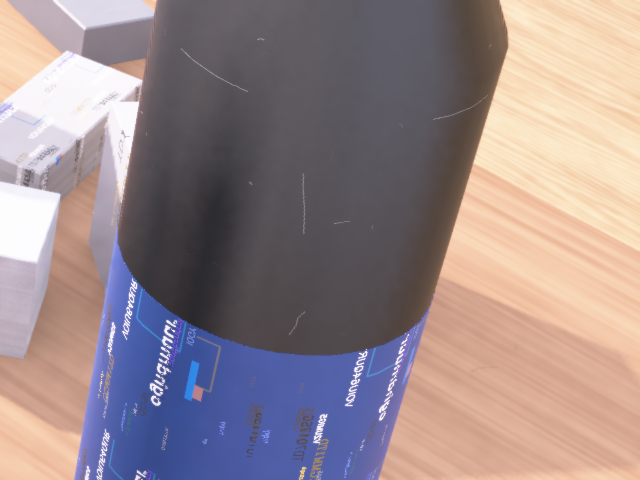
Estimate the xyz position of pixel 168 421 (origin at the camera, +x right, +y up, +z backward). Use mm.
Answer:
(-40, -48, -473)

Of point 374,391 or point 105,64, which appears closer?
point 374,391

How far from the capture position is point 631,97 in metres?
2.80

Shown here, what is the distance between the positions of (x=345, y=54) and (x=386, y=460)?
28.6 centimetres

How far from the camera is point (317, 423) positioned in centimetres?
46.9

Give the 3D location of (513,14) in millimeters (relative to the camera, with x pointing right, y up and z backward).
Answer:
(320, 373, -2958)

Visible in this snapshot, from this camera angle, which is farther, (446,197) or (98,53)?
(98,53)

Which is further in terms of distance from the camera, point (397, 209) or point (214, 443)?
point (214, 443)

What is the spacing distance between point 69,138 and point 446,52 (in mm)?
356

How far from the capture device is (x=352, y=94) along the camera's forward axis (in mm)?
409

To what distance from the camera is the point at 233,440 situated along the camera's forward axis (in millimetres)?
469

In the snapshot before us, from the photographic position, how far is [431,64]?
1.360ft

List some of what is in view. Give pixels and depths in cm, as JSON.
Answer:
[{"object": "box", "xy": [60, 123], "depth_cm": 75.5}]

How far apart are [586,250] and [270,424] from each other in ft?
1.22

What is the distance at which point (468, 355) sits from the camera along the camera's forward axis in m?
0.73

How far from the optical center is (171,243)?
44.7cm

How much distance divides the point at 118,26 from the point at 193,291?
0.42 metres

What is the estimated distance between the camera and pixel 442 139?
42.8 cm
